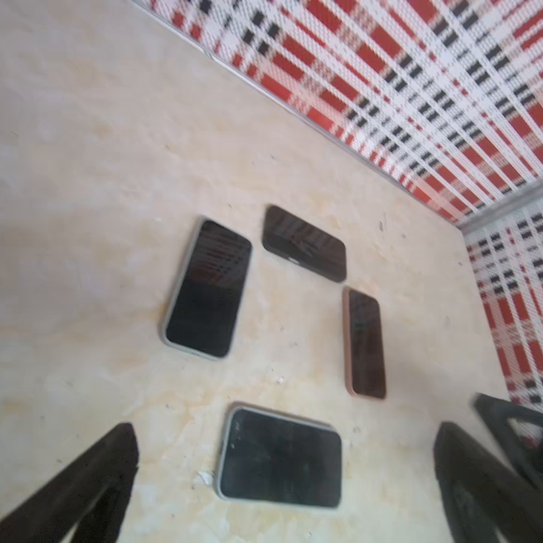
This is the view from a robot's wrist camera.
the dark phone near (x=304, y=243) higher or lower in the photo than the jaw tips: higher
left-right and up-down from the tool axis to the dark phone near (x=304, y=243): 3.3 centimeters right, 8.2 centimeters down
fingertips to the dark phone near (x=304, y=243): 36.6 centimeters
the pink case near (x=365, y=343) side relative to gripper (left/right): right
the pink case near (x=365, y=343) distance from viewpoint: 44.5 centimeters
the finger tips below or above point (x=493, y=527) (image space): above
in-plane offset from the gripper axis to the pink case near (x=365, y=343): 12.1 centimeters right, 20.2 centimeters down
